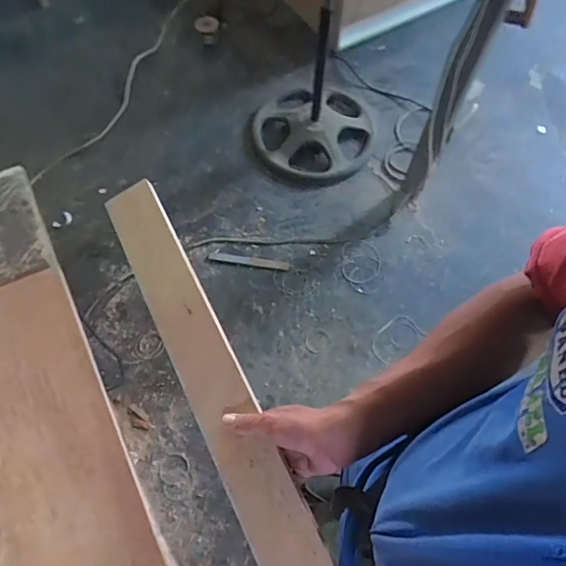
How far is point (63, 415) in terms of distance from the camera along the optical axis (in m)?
0.60

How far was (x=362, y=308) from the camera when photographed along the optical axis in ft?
5.04

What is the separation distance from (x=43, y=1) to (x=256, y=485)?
212.0 cm

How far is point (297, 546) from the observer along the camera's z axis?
0.49m

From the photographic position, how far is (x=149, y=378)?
1.42 metres

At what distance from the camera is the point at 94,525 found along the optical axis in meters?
0.55

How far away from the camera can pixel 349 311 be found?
1525 mm

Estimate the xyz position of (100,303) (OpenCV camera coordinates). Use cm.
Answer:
(-58.2, 6.5, 154.8)

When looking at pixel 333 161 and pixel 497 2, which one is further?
pixel 333 161

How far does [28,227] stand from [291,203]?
3.463ft

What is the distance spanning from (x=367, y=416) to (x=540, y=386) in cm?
22.2

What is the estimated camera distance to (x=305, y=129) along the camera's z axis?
179.1 cm

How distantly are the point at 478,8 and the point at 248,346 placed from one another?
1022 millimetres

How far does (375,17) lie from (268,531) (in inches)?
78.07

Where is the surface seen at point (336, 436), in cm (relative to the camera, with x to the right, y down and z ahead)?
(5.3, 15.0, 47.7)

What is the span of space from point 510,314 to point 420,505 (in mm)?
200

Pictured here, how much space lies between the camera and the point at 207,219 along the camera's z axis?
1676 millimetres

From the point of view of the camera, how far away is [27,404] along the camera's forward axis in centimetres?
60.6

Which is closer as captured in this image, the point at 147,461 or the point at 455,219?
the point at 147,461

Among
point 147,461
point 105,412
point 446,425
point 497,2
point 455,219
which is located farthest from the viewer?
point 455,219

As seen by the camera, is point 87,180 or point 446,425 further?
point 87,180

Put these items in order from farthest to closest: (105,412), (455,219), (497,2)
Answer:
(455,219)
(497,2)
(105,412)

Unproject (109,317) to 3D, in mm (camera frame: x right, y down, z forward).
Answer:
(-550, 109, 1534)
